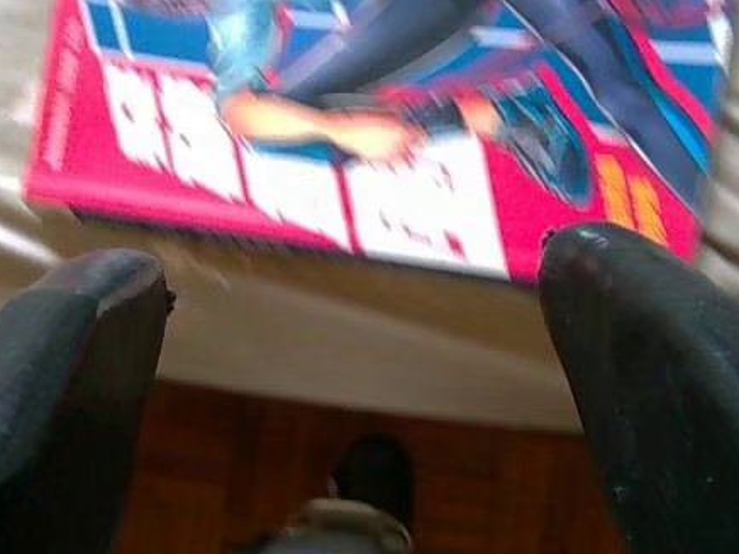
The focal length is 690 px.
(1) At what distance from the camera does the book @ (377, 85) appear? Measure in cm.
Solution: 21.5 centimeters
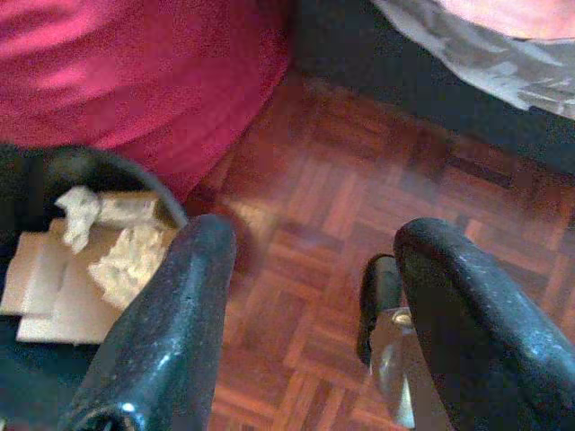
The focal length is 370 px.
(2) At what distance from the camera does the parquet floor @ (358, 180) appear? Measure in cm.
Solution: 65.6 centimeters
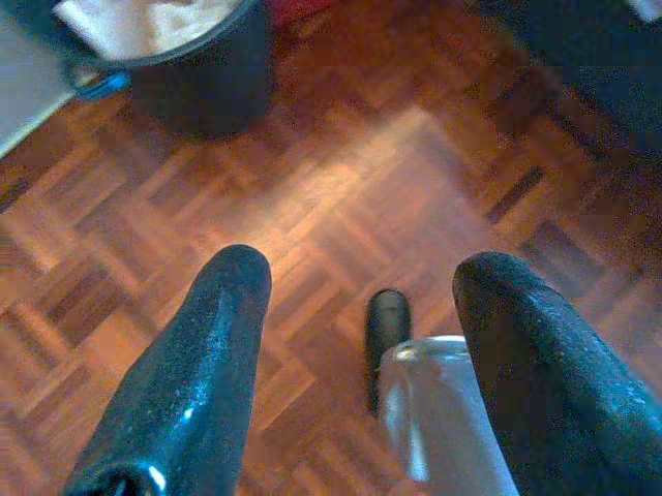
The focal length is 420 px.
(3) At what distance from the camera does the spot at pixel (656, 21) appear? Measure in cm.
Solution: 50.6 centimeters
